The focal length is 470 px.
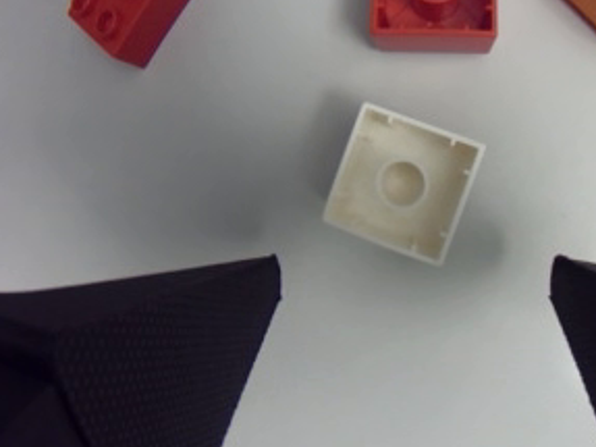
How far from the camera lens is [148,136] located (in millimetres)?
154

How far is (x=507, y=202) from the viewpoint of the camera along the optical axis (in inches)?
4.87

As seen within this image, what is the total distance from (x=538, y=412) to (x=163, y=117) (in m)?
0.154

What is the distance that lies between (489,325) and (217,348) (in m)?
0.082

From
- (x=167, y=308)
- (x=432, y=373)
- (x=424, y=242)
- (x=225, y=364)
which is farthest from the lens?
(x=432, y=373)

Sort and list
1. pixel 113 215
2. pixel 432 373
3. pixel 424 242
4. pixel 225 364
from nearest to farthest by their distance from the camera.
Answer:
pixel 225 364, pixel 424 242, pixel 432 373, pixel 113 215

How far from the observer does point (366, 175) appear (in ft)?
0.384

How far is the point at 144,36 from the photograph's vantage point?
14.0cm

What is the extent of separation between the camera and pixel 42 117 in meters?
0.168

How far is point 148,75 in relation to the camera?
152 millimetres

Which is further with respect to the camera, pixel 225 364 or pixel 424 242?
pixel 424 242

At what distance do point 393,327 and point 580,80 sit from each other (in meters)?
0.092

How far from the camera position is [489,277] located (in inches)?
5.02

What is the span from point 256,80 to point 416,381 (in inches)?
4.10

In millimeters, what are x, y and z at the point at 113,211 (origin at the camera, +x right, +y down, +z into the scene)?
(-67, -2, 161)

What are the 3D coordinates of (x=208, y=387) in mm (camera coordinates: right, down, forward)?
(-18, 31, 85)

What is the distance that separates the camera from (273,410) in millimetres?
151

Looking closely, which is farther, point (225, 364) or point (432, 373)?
point (432, 373)

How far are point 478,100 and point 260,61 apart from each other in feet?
0.220

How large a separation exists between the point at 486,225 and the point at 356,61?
0.061m

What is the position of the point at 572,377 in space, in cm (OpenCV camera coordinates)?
(8.0, 5.1, 12.4)

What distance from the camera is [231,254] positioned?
0.488ft

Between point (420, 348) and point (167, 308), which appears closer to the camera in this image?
point (167, 308)
